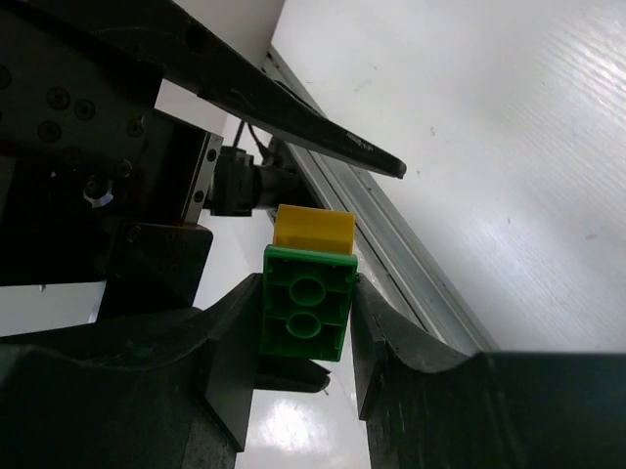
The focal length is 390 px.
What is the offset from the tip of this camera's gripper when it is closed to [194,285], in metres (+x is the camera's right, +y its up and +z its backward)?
(-0.056, -0.007, -0.036)

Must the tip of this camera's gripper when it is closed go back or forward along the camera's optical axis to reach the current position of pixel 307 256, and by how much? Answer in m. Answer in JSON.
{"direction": "back", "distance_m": 0.022}

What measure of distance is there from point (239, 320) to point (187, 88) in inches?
2.93

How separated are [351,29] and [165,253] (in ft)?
1.33

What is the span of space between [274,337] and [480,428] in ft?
0.39

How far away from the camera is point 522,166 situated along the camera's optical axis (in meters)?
0.29

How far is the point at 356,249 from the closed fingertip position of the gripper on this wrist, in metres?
0.30

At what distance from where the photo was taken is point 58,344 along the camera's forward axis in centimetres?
11.5

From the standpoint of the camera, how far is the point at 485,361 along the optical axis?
3.4cm

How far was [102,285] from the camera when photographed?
14.6 cm

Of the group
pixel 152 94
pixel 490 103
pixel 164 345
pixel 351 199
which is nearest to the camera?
pixel 164 345

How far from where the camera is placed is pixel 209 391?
0.07 metres

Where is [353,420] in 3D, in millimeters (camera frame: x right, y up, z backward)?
(38, -224, -452)

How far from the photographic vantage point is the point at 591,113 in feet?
0.83

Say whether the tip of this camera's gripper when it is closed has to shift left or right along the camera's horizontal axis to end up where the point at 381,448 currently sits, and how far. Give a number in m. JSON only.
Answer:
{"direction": "right", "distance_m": 0.017}

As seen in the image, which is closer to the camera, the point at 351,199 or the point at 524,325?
the point at 524,325

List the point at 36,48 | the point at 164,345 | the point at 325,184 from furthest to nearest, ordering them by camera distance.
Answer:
1. the point at 325,184
2. the point at 36,48
3. the point at 164,345

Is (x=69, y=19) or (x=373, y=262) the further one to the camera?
(x=373, y=262)

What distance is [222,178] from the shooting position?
0.46 m

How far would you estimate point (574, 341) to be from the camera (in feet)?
0.85

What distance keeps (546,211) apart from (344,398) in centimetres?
32.0

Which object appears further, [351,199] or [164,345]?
[351,199]

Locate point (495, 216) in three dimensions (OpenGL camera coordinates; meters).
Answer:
(0.140, 0.012, -0.307)

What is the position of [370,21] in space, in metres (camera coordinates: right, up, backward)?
(0.055, 0.239, -0.432)

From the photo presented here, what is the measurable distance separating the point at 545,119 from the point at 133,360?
30.4 cm

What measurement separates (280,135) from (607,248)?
22.9 cm

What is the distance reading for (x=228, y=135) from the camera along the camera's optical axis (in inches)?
30.41
